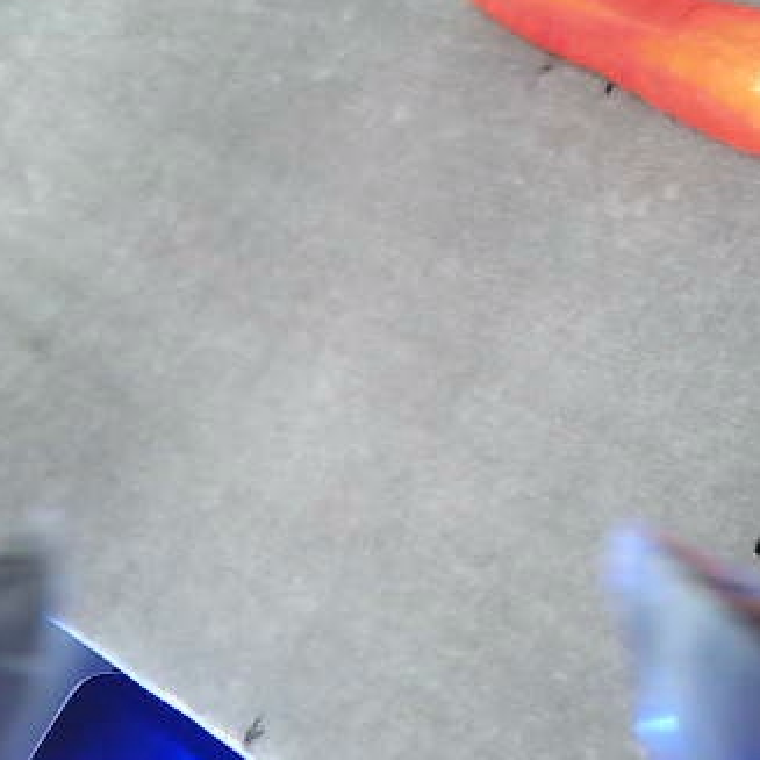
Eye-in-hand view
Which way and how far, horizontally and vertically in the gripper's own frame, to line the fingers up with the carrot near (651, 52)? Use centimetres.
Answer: The alignment correction needed for the carrot near (651, 52) in the tool frame is 10.1 centimetres to the right and 3.8 centimetres up.
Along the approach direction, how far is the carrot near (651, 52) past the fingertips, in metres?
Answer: Around 0.238 metres forward.
